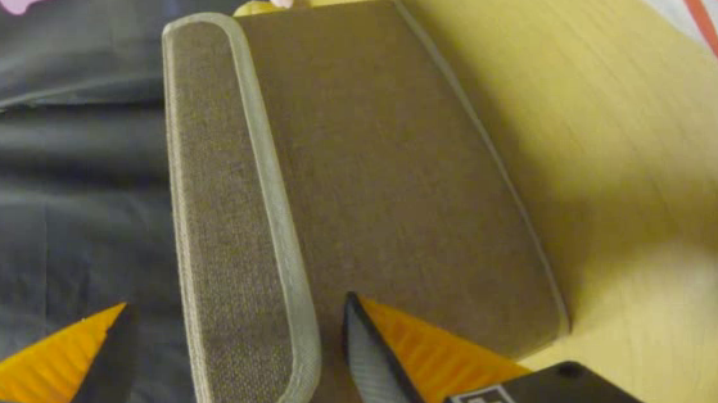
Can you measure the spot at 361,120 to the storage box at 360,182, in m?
0.042
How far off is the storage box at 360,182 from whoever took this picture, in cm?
19.4
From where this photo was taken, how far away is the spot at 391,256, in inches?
7.1
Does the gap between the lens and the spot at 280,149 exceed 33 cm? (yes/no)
No.
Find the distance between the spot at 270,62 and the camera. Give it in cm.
21.6
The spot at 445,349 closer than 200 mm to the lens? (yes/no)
Yes.
